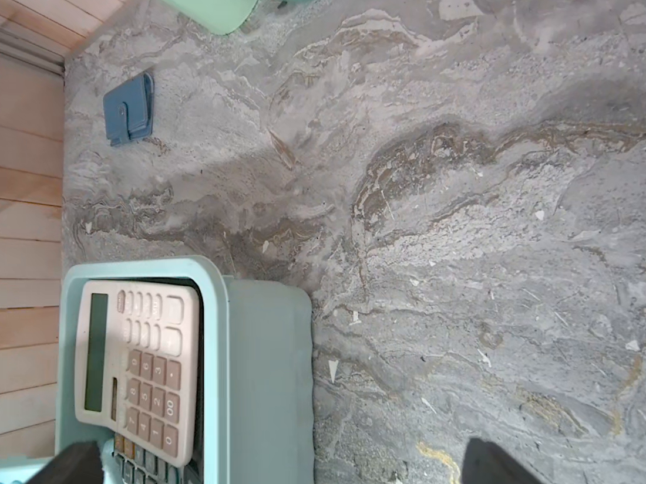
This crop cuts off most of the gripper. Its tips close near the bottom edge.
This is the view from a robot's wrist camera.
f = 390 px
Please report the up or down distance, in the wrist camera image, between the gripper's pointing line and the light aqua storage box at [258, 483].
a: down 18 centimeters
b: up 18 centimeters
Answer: a: down 18 centimeters
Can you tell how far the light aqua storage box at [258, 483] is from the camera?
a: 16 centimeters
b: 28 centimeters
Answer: b: 28 centimeters
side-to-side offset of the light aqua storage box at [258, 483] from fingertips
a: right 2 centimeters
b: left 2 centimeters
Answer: b: left 2 centimeters
